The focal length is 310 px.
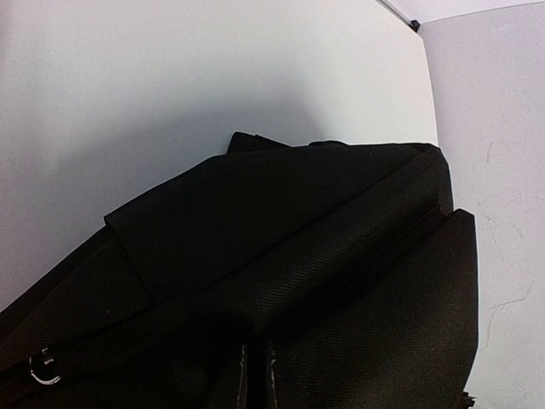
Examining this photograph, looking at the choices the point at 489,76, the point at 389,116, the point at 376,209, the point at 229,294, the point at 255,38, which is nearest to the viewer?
the point at 229,294

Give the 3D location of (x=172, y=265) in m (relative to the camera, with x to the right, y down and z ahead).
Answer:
(-0.035, 0.021, 0.101)

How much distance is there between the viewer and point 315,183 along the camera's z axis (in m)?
0.131

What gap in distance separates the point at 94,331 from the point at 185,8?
0.210 meters

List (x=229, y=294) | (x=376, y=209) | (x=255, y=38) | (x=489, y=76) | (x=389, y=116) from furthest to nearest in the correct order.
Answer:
1. (x=489, y=76)
2. (x=389, y=116)
3. (x=255, y=38)
4. (x=376, y=209)
5. (x=229, y=294)

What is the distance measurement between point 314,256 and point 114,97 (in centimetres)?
14.4

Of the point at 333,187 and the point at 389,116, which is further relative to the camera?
the point at 389,116

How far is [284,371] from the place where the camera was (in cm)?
7.4

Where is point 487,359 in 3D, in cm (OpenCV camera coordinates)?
(52.7, 37.7, 55.3)

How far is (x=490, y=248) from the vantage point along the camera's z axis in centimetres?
54.1

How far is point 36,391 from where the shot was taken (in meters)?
0.070

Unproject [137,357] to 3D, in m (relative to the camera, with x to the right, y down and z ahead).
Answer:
(-0.043, 0.050, 0.084)

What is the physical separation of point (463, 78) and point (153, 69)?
624 millimetres

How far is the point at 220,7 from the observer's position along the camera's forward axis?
204 mm

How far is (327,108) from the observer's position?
0.297m

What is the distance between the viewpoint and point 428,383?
0.373 feet

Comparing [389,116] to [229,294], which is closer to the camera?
[229,294]

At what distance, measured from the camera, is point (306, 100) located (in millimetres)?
275

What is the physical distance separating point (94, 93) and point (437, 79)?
0.655 meters

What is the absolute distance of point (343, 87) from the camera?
319 millimetres

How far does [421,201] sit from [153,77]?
175 millimetres

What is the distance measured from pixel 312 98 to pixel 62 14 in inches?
8.85

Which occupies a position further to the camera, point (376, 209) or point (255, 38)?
point (255, 38)
